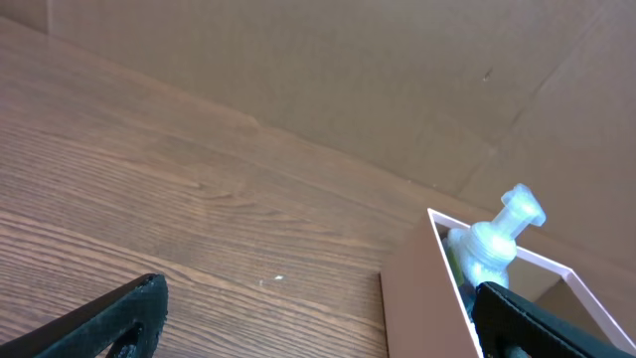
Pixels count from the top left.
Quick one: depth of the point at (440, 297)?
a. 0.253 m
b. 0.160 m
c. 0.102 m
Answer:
a
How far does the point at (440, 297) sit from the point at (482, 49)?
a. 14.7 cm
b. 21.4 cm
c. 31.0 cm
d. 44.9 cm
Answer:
d
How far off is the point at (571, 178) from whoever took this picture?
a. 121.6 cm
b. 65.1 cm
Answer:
b
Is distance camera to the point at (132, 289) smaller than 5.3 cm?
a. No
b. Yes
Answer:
a
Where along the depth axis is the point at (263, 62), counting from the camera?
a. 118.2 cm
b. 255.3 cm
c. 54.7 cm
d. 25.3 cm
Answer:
c
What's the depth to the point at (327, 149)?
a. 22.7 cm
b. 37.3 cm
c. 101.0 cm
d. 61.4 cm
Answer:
d
